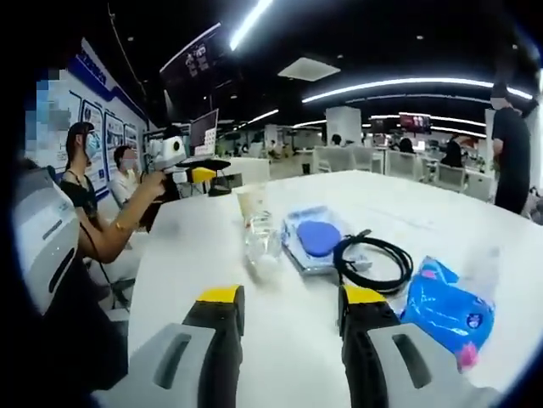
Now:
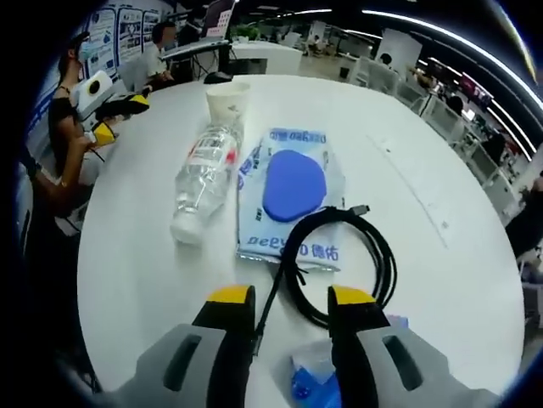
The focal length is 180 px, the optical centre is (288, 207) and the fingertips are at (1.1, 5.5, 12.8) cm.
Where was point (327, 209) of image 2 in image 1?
[347, 237]
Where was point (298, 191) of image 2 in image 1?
[324, 238]
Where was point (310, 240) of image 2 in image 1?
[345, 256]
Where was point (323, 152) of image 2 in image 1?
[329, 214]
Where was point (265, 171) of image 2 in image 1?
[297, 236]
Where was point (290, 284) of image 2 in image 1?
[351, 278]
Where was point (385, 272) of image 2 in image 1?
[403, 259]
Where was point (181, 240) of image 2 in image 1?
[263, 276]
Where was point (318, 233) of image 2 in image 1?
[348, 252]
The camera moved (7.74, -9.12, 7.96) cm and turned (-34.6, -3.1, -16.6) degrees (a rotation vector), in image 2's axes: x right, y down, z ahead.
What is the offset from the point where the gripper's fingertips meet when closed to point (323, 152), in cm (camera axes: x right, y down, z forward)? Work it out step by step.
Match in image 1: (329, 214)
Lens distortion: too large to triangulate
Estimated depth: about 25.9 cm
Right of the camera: about 5.4 cm
Down from the camera: about -8.3 cm
From the fingertips = (right, down, depth) - fingertips = (5.4, -8.3, 25.9) - (1.1, 5.5, 12.8) = (4.3, -13.8, 13.1) cm
Is that point where the fingertips would close? no
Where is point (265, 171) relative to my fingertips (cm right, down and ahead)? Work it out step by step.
Match in image 1: (297, 236)
Lens distortion: small
Without the rotation = (297, 236) rotated by (34.6, 3.1, 16.6) degrees = (316, 126)
Disparity in x = 316 - 265 = 51 px
Pixels from centre = 316 - 288 = 28 px
Depth = (focal length * move right - pixels from centre * move ahead) / disparity = (180 * 7.74 - 28 * 7.96) / 51 = (1393.2 - 222.88) / 51 = 1170.32 / 51 = 22.9 cm
Right of the camera = (x - centre x) * depth / focal length = (265 - 288) * 22.9 / 180 = -2.9 cm
Down from the camera = (y - centre y) * depth / focal length = (171 - 207) * 22.9 / 180 = -4.6 cm
From the fingertips = (right, down, depth) - fingertips = (-2.9, -4.6, 22.9) - (1.1, 5.5, 12.8) = (-4.0, -10.1, 10.1) cm
Is that point where the fingertips would close? no
